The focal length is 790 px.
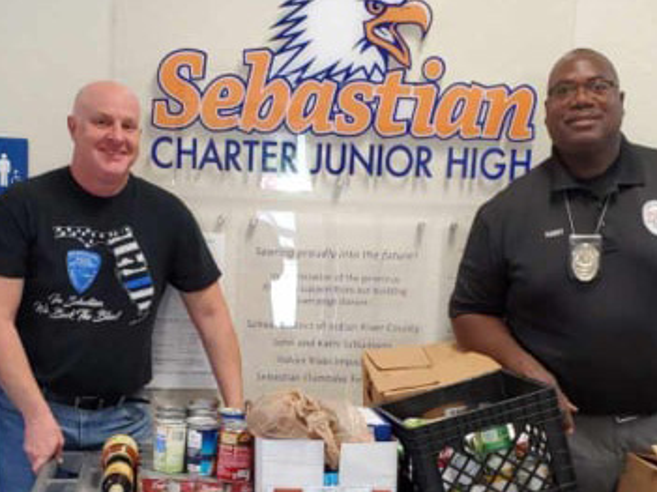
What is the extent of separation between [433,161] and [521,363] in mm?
690

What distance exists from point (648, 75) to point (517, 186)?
60cm

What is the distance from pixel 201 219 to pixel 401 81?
727 millimetres

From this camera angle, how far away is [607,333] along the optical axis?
2.03 metres

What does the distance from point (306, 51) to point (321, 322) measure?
0.81 meters

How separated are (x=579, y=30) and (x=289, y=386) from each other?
1379 millimetres

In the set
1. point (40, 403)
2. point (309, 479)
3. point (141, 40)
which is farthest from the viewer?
point (141, 40)

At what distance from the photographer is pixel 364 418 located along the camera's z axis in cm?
163

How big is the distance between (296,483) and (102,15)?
1506 millimetres

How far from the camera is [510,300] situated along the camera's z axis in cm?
215

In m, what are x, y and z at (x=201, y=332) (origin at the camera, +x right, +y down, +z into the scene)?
(-0.37, 0.25, 2.24)

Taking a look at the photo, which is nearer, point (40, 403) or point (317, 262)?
point (40, 403)

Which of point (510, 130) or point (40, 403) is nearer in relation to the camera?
point (40, 403)

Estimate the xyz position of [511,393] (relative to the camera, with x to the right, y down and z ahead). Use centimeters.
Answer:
(44, 35, 192)

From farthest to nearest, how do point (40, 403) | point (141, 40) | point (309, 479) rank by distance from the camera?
point (141, 40) > point (40, 403) > point (309, 479)

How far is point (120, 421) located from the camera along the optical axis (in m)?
2.11

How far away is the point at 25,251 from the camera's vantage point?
6.51ft

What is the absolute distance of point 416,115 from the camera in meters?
2.40

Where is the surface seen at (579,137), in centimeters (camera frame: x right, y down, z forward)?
(65, -28, 212)

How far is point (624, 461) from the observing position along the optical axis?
6.84 feet

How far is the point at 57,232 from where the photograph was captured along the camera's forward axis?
2015mm

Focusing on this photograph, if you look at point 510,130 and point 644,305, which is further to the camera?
point 510,130

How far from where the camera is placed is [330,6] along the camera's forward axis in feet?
7.75
